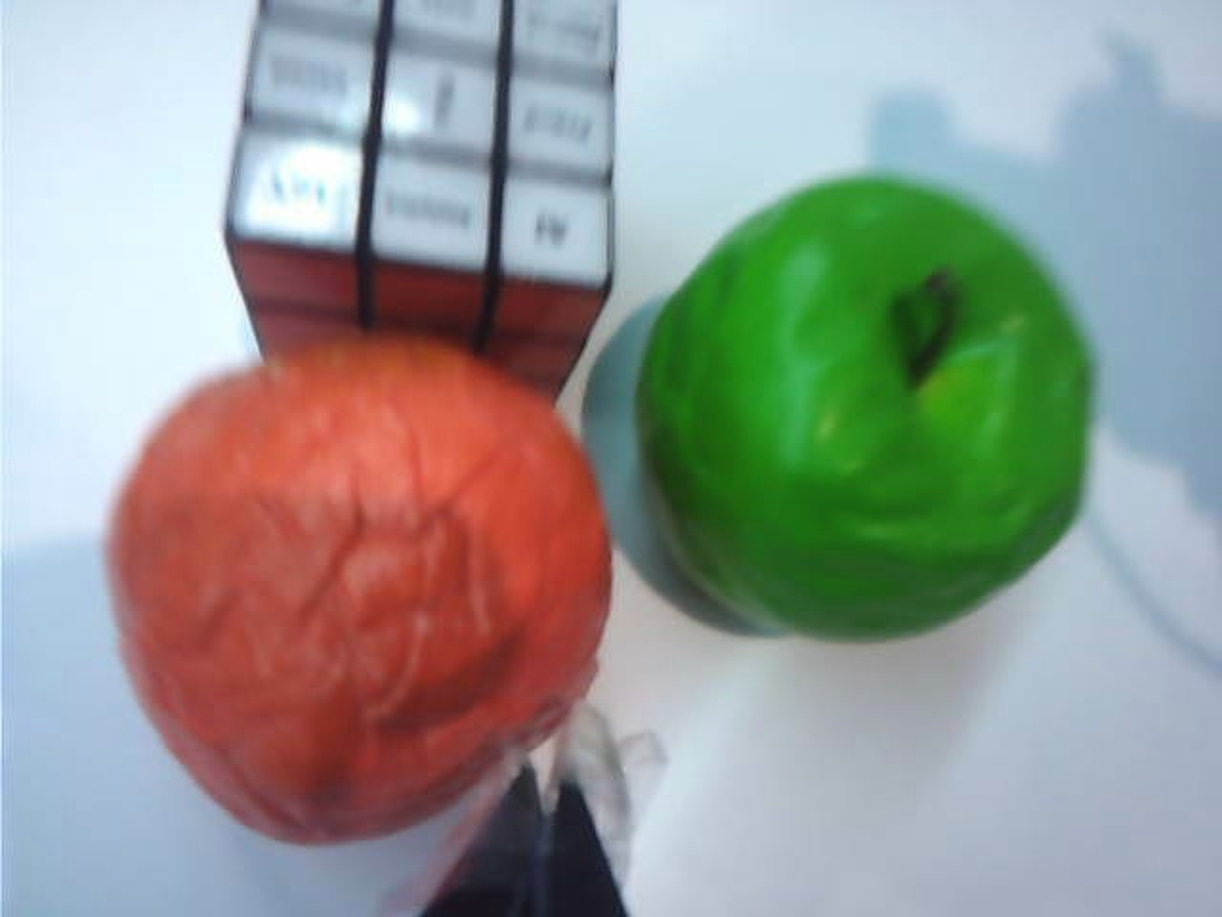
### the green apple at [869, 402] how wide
7.5 cm

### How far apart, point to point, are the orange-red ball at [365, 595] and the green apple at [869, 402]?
7.6 cm

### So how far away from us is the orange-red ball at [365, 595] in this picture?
10.5 cm

